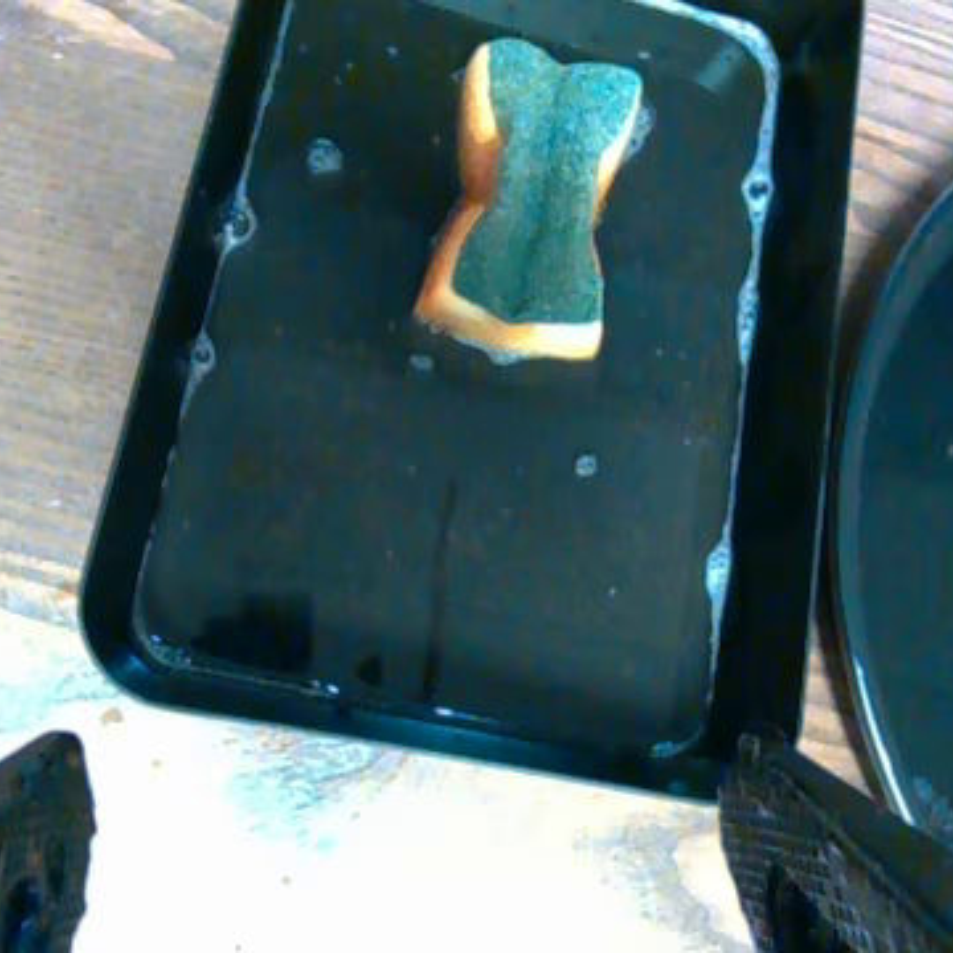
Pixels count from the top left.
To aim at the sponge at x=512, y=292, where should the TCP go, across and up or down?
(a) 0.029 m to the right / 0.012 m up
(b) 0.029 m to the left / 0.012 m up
a
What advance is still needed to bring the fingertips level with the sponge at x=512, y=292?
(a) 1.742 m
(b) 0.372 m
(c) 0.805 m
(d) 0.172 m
d
